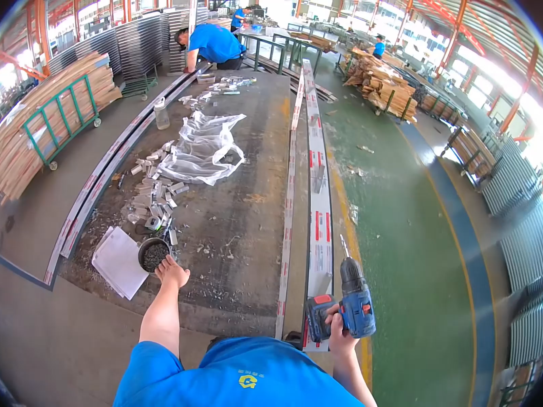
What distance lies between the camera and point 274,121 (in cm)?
145.7

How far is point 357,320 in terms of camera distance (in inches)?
11.40

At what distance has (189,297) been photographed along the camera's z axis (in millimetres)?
714

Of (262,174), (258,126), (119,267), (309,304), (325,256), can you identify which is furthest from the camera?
(258,126)

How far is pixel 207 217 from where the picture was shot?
927 mm

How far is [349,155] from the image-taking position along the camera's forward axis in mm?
2859

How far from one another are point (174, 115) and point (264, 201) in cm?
112.0

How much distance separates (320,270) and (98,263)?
973 millimetres

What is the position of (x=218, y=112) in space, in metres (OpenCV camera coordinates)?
(-0.413, -0.729, 1.503)

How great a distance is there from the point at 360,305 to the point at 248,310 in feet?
1.75

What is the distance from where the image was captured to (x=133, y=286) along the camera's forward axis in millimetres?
691

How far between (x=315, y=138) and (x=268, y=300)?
29.34 inches

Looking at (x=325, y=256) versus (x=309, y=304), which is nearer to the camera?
(x=309, y=304)

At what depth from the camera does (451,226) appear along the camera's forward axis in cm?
277.3

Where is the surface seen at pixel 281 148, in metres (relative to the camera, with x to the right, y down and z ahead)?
(0.061, -0.349, 1.281)

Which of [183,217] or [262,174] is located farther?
[262,174]

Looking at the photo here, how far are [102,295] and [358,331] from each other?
0.98 metres

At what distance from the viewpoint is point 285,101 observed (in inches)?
68.37

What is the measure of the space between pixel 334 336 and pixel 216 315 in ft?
1.68

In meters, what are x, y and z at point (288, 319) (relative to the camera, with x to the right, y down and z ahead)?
(0.137, 0.916, 1.457)

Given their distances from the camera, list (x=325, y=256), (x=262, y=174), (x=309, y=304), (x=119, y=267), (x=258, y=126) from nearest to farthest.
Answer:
(x=309, y=304) < (x=325, y=256) < (x=119, y=267) < (x=262, y=174) < (x=258, y=126)

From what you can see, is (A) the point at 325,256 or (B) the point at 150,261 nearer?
(A) the point at 325,256

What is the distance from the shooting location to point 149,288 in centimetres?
69.9
